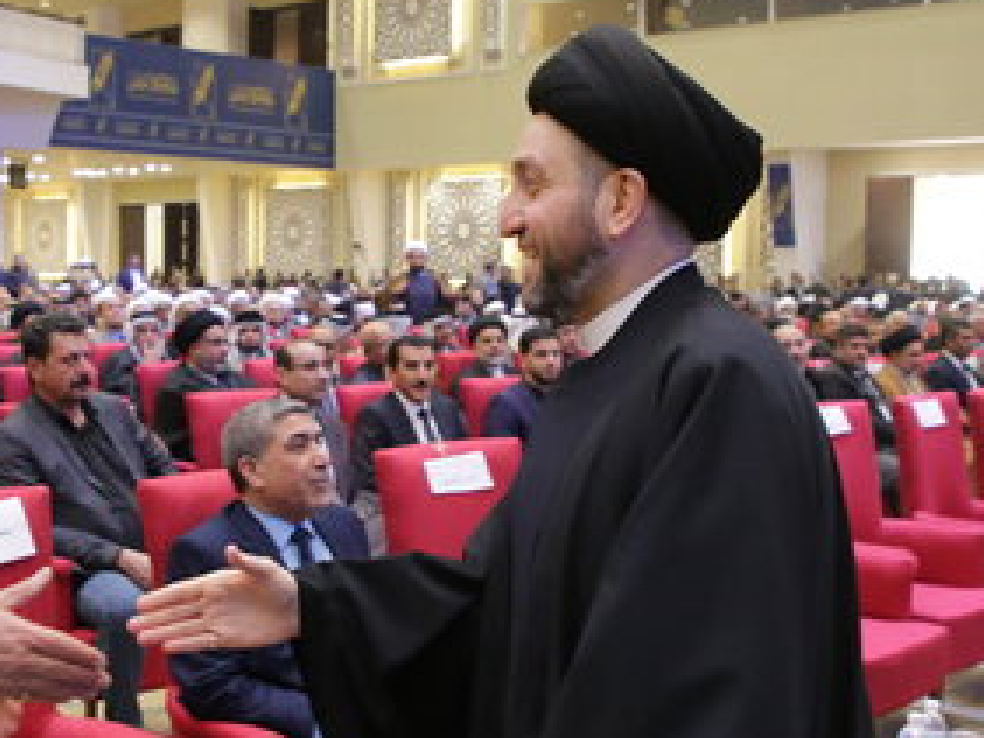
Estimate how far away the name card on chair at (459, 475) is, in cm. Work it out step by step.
Endpoints: (425, 479), (490, 469)
Actual size ≈ 18.8 cm
Size in pixels = sqrt((490 - 425)^2 + (479 - 469)^2) = 66 px
Focal length ≈ 1400 px
Distance from the camera = focal length * actual size / size in pixels = 1400 * 18.8 / 66 = 398.8 cm
